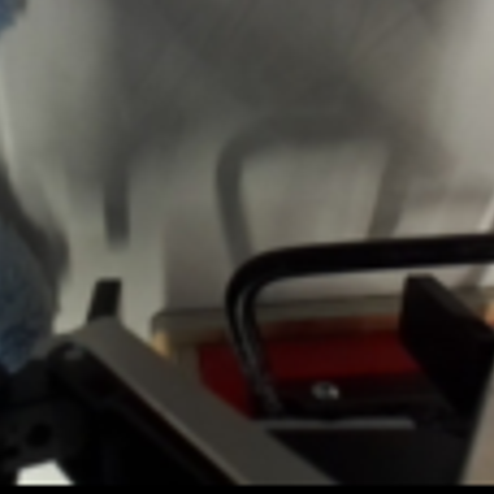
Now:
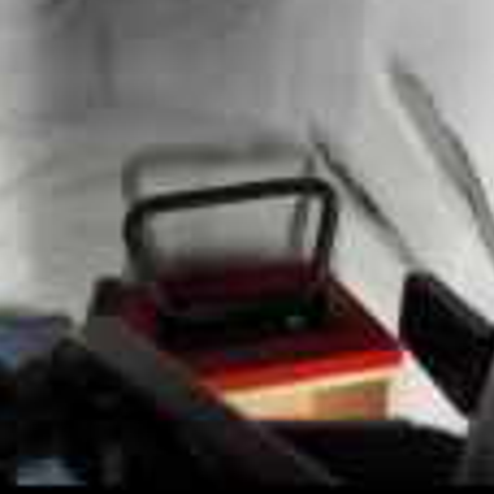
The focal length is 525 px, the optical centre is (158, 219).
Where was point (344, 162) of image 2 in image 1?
out of view
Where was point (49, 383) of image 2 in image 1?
on the gripper
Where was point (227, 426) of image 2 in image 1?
on the gripper
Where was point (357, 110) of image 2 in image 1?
out of view
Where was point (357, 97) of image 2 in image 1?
out of view
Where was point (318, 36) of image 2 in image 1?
out of view
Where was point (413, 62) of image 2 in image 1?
out of view
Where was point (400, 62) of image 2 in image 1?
out of view
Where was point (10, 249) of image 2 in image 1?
out of view
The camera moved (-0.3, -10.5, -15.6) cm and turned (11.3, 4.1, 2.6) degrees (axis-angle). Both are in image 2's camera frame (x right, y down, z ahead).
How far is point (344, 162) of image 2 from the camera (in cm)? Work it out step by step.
In image 1: out of view, so can't triangulate
Depth by eye ≈ 28.6 cm
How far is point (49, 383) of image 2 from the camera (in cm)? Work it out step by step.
In image 1: it moves with the camera, so can't triangulate
Depth by eye ≈ 10.5 cm
